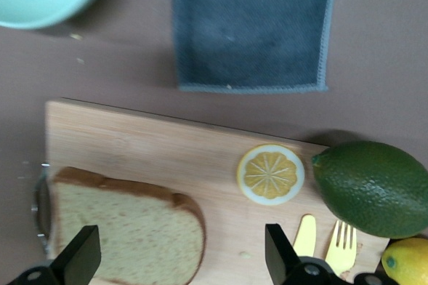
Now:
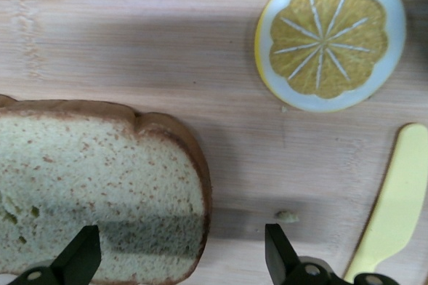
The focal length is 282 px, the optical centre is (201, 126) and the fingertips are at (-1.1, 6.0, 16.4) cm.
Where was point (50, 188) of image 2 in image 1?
[118, 229]
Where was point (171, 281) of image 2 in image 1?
out of view
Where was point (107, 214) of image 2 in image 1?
[148, 246]
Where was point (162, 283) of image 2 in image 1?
out of view
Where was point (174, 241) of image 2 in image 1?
[183, 264]
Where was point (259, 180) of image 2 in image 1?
[232, 234]
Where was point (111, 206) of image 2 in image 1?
[151, 242]
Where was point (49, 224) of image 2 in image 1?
[111, 248]
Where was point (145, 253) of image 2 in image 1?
[165, 269]
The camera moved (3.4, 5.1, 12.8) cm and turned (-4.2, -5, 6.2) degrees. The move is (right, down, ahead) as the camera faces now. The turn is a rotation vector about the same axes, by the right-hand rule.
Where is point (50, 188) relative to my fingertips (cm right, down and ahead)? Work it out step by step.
Match in image 1: (118, 229)
Lens distortion: small
With the camera's turn undone = (118, 229) rotated by (4.2, 5, -6.2) degrees = (156, 211)
Disparity in x = 156 - 50 = 106 px
Pixels from centre = 156 - 201 = -45 px
Depth = (focal length * move right - pixels from centre * move ahead) / disparity = (282 * 3.4 - (-45) * 12.8) / 106 = (958.8 - (-576)) / 106 = 1534.8 / 106 = 14.5 cm
Right of the camera = (x - centre x) * depth / focal length = (50 - 201) * 14.5 / 282 = -7.8 cm
Down from the camera = (y - centre y) * depth / focal length = (188 - 126) * 14.5 / 282 = 3.2 cm
From the fingertips = (right, down, depth) - fingertips = (-7.8, 3.2, 14.5) - (-1.1, 6.0, 16.4) = (-6.7, -2.8, -1.9) cm
Would closing now pinch that exact spot? no
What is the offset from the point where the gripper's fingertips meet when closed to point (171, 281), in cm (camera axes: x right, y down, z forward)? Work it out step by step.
Match in image 1: out of view, so can't triangulate
Depth: about 16.0 cm
Right of the camera = (x - centre x) * depth / focal length = (171 - 201) * 16.0 / 282 = -1.7 cm
Down from the camera = (y - centre y) * depth / focal length = (281 - 126) * 16.0 / 282 = 8.8 cm
From the fingertips = (right, down, depth) - fingertips = (-1.7, 8.8, 16.0) - (-1.1, 6.0, 16.4) = (-0.6, 2.8, -0.4) cm
Would closing now pinch that exact spot? no
